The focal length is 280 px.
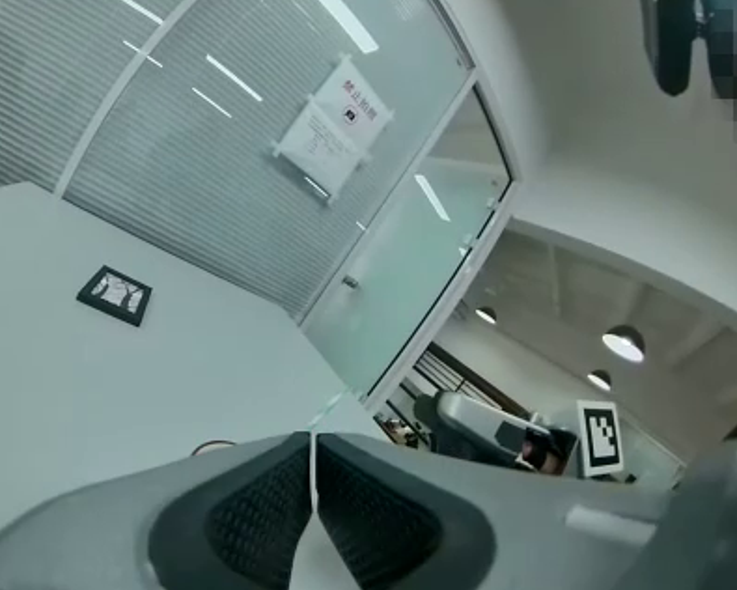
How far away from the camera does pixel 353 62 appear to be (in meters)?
0.921

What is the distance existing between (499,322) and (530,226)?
14.630ft

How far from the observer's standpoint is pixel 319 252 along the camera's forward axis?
1.208 meters

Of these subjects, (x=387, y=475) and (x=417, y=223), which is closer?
(x=387, y=475)

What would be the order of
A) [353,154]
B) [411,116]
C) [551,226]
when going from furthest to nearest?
[551,226]
[411,116]
[353,154]

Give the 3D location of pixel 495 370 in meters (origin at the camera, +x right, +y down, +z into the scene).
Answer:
(2.732, 1.582, 5.841)

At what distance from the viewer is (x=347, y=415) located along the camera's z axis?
603mm

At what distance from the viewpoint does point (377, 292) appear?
7.476 ft

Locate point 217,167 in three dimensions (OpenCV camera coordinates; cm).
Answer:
(-48.5, -43.2, 79.7)

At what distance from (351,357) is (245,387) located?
1.790m

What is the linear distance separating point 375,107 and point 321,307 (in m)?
0.922

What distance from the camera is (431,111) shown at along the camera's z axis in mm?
1260

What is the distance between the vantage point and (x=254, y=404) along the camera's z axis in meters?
0.412

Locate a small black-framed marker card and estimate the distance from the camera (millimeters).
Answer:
(114, 292), 368 millimeters

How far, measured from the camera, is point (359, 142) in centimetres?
108.6

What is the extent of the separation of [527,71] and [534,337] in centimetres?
519.7

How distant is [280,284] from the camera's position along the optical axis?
114.9cm

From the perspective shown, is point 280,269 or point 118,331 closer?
point 118,331
